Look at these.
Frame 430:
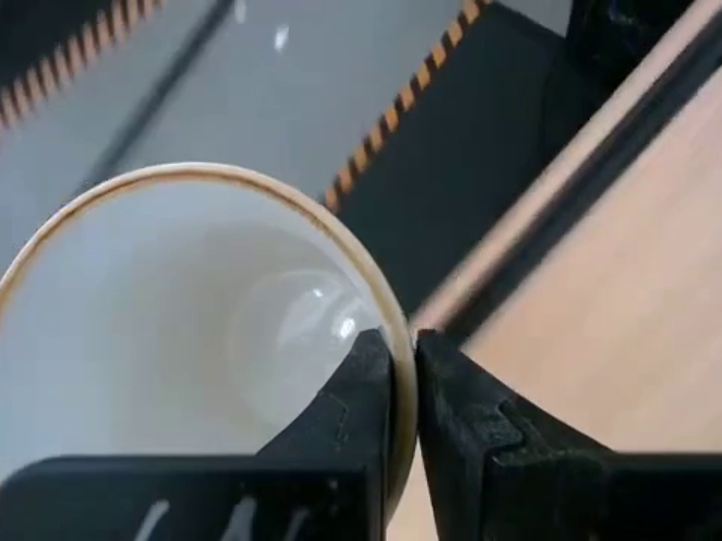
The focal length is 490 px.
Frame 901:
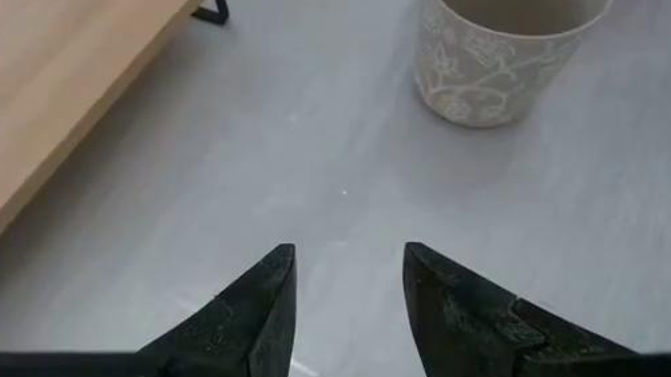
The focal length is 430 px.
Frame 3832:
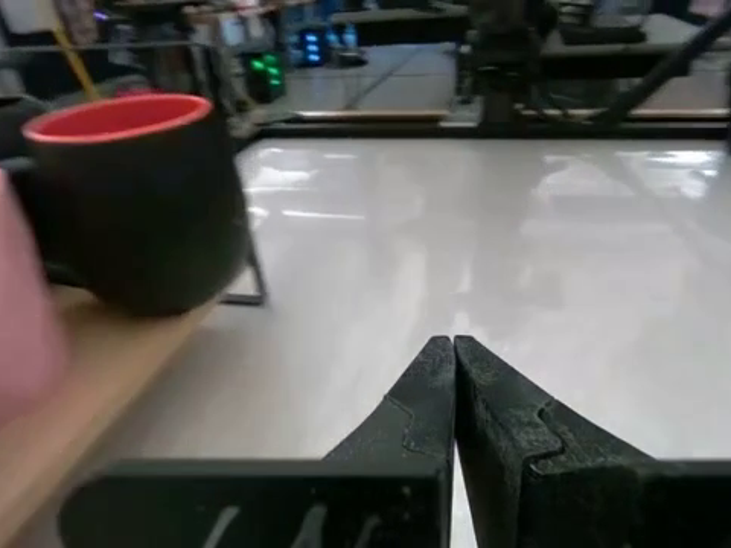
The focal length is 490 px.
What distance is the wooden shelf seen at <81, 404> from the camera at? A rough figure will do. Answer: 24 centimeters
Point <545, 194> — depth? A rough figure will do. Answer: 50 centimeters
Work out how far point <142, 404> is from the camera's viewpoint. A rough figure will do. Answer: 30 centimeters
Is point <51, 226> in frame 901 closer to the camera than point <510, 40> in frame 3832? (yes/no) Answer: yes
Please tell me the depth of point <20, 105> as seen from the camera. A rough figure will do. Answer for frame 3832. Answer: 31 centimeters
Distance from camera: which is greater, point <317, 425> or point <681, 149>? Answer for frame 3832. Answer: point <681, 149>
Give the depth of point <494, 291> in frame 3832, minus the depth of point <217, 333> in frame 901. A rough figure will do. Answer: 30 centimeters
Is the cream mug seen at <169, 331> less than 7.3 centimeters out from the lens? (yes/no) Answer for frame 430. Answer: no
